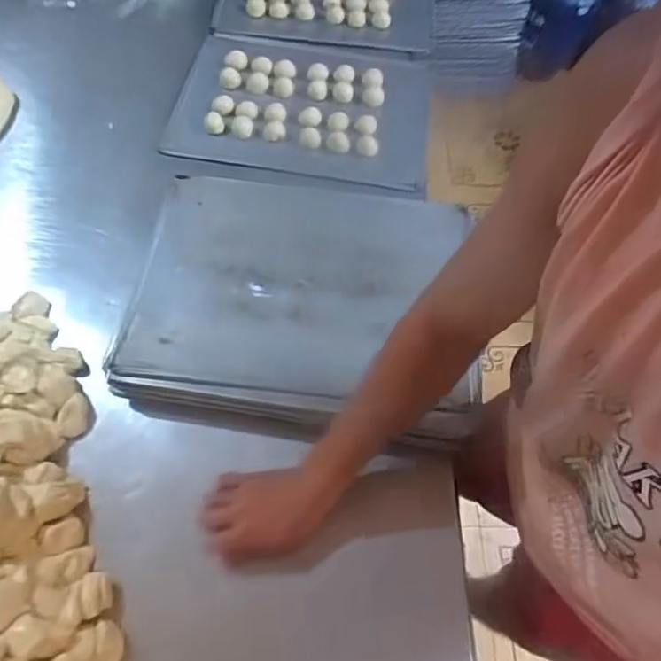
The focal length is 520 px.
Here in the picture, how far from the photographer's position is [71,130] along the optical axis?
90.7 cm

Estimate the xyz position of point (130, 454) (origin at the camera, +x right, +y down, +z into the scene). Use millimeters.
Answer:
(-251, 156, 657)

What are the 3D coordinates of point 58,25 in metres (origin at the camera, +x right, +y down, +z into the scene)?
(-0.548, -0.616, 1.057)

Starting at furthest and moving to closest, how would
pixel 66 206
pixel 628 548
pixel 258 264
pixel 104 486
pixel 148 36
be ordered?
1. pixel 148 36
2. pixel 66 206
3. pixel 258 264
4. pixel 104 486
5. pixel 628 548

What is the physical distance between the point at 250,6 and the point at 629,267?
1072 millimetres

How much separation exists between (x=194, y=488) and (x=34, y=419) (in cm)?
20.8

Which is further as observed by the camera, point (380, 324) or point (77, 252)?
point (77, 252)

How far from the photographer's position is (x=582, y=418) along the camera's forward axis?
1.184ft

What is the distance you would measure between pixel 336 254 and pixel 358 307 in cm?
9.7

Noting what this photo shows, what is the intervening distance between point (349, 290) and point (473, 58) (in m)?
1.65

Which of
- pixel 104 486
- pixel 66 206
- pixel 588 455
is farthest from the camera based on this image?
pixel 66 206

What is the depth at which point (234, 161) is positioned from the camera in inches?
34.82

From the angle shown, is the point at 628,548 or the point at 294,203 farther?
the point at 294,203

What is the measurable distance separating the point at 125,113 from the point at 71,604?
2.633ft

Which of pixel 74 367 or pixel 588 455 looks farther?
pixel 74 367

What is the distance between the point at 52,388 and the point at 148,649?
319 millimetres

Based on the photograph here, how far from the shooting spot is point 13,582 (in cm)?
51.9

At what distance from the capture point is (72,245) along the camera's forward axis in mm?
800

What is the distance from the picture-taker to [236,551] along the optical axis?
22.80 inches

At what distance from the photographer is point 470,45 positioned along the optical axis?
75.46 inches

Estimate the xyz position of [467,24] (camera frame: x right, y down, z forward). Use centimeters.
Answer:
(48.1, -107.5, 183.9)

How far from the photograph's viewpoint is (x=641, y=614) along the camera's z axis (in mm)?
376

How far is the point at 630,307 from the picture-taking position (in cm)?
27.4
